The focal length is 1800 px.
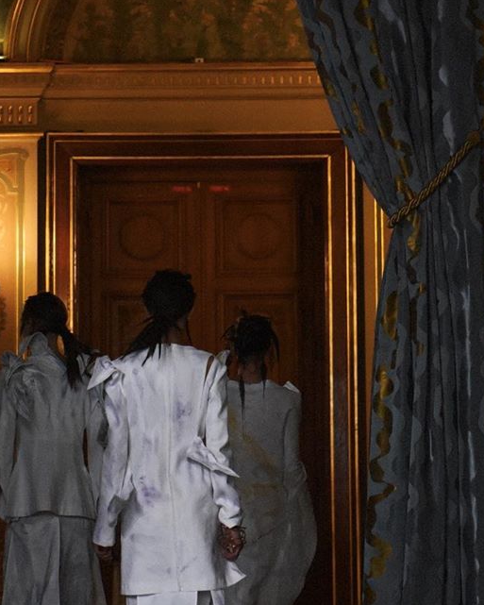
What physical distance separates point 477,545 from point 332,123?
5.68 metres

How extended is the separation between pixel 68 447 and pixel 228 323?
505 centimetres

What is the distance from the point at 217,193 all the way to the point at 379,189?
202 inches

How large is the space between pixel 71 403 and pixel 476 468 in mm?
1455

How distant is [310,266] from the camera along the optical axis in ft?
36.6

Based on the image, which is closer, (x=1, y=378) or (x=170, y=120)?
(x=1, y=378)

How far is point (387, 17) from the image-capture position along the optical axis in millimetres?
6028

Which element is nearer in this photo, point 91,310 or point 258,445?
point 258,445

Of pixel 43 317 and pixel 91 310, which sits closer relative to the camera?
pixel 43 317

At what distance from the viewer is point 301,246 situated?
1121 cm

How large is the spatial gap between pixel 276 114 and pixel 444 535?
5.67m

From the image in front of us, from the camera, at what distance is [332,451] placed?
430 inches

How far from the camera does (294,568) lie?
262 inches

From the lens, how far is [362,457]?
35.2ft

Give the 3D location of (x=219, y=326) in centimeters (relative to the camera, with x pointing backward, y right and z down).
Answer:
(-1117, -14, 15)

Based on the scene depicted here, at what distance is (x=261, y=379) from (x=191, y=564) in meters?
1.16

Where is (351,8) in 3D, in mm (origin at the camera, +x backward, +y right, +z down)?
(-6068, 364, -982)

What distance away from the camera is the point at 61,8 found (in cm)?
1115

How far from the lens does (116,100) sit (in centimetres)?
1101

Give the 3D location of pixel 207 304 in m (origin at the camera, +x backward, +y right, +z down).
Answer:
(-11.16, -0.22, 0.01)

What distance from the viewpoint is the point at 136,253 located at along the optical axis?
11147mm
